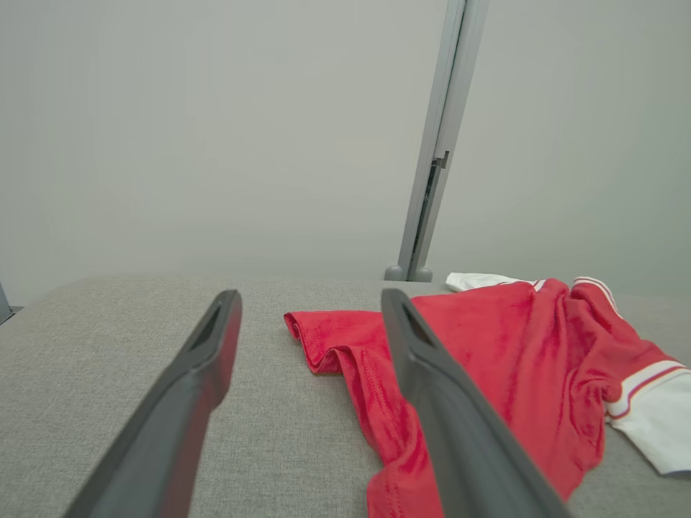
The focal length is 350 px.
**Question:** What distance is pixel x=366, y=336 from the camera at in meters?
**Answer:** 0.299 m

**Question:** Tell me which of pixel x=129, y=285 and pixel x=562, y=52 is more distant from the lens.
**Answer:** Pixel x=562, y=52

**Question:** What is the distance between the camera and pixel x=300, y=215 in meters?
**Answer:** 0.752 m

**Question:** Depth of pixel x=513, y=37 from the viewer in meters?
**Answer:** 0.669 m

